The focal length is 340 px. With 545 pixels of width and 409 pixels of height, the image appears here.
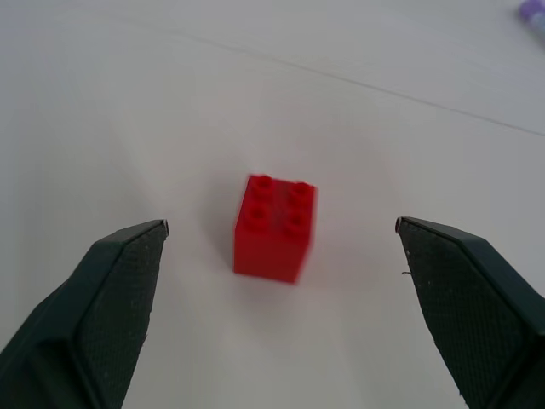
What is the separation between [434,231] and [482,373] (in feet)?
0.104

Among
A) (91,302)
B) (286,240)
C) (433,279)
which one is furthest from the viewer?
(286,240)

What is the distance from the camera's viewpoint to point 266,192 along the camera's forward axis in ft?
0.455

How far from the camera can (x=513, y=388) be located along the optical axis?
0.194ft

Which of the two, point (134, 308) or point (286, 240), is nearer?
point (134, 308)

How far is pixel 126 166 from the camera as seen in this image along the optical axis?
0.188m

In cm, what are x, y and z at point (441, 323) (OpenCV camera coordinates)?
(4.0, 2.8, 7.7)

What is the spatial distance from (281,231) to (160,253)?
0.170 ft

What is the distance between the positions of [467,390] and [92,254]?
83mm

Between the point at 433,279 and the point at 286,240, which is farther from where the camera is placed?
the point at 286,240

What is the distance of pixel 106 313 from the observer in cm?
6.3

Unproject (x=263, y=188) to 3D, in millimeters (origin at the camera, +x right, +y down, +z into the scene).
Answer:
(-2, -6, 142)

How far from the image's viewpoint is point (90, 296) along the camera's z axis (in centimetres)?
6.0

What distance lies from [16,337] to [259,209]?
0.301ft

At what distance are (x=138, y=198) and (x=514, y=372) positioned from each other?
16.5 cm

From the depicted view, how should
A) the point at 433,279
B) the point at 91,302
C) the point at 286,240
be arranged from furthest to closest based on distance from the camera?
the point at 286,240
the point at 433,279
the point at 91,302

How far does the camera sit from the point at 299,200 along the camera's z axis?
0.456 feet

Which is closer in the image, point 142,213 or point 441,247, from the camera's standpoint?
point 441,247

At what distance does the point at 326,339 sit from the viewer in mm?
143

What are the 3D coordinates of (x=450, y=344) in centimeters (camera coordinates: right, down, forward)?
(4.1, 3.1, 7.4)

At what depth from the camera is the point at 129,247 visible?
75mm

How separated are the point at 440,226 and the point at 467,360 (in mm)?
32

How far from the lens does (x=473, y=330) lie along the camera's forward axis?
6.7cm
